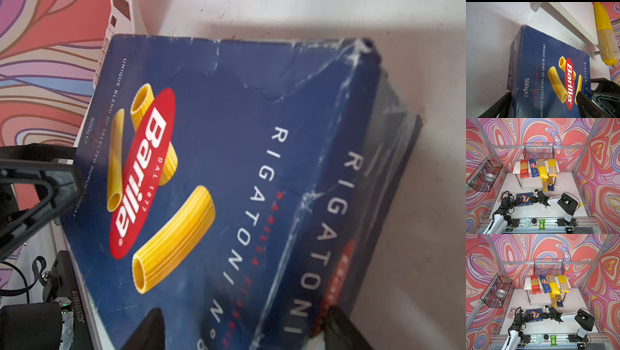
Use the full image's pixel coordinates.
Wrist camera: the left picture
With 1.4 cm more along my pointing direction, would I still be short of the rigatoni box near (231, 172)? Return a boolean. True
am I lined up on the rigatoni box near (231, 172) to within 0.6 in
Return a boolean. False
